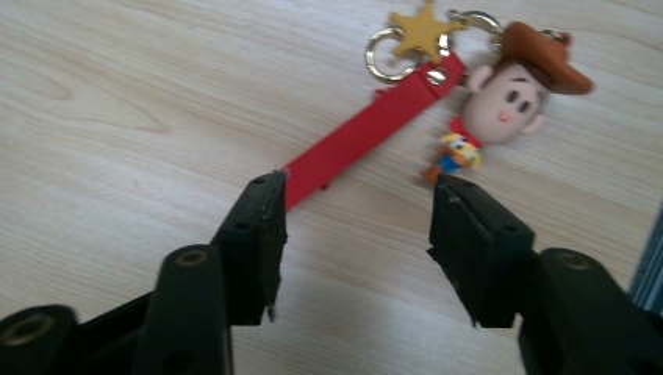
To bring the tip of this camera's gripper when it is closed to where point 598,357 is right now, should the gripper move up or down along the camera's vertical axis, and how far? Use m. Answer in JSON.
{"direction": "down", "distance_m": 0.016}

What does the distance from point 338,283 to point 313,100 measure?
8.7 cm

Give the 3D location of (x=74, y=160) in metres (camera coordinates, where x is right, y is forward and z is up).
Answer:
(-0.123, 0.161, 0.014)

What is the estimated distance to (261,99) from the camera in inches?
6.17

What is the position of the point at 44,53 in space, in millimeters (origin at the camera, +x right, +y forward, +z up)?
(-134, 158, 63)

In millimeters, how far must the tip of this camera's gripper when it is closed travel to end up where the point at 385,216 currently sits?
50

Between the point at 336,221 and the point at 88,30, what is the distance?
146mm

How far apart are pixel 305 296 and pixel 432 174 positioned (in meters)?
0.083

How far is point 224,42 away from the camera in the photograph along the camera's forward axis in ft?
0.510

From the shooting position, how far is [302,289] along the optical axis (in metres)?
0.163

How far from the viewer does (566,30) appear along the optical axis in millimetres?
151

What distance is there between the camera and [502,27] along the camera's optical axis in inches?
5.96

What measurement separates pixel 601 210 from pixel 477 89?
0.275 ft

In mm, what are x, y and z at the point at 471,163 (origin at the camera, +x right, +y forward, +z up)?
(63, 150, 11)

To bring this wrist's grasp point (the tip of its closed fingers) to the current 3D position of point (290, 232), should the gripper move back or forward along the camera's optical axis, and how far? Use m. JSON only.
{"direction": "forward", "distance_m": 0.049}

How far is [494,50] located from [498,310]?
123mm

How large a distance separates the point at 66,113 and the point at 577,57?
238 millimetres

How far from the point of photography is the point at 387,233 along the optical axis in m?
0.160

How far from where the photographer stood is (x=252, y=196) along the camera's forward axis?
88 millimetres

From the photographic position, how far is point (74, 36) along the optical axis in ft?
0.516

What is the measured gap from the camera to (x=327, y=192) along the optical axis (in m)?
0.159

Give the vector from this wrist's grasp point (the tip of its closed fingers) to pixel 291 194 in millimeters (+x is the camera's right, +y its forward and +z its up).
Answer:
(-26, 42, 5)
